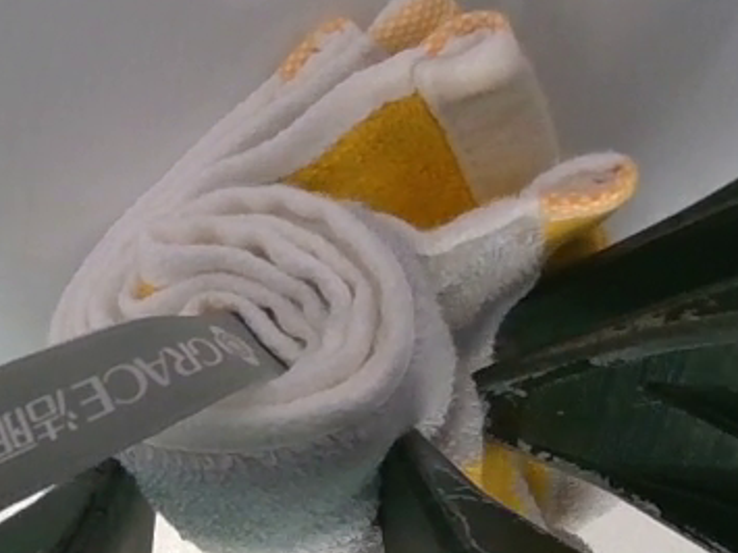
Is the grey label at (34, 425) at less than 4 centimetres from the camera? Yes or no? no
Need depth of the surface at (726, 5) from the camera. 18.3 centimetres, roughly.
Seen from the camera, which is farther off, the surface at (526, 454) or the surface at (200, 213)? Farther: the surface at (526, 454)
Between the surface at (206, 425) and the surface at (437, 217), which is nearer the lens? The surface at (206, 425) is closest.
